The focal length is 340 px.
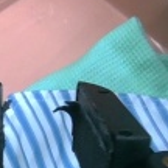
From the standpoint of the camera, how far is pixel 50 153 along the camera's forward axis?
0.613 ft

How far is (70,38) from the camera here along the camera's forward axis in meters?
0.265

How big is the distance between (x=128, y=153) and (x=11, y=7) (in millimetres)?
231

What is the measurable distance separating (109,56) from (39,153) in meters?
0.077

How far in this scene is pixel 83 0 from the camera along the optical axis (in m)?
0.283

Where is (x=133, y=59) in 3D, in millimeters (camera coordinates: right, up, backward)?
(29, 14, -220)

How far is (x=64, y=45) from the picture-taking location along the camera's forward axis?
26.1 centimetres

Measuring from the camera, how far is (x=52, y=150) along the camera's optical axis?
0.188 metres

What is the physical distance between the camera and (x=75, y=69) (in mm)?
219

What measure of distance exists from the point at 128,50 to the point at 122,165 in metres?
0.151

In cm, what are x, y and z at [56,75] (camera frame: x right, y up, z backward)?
(-1.8, 0.5, -22.0)

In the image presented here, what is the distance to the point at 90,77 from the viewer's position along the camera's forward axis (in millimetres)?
216

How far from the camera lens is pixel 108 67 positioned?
0.219 m

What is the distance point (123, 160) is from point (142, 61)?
0.483 feet
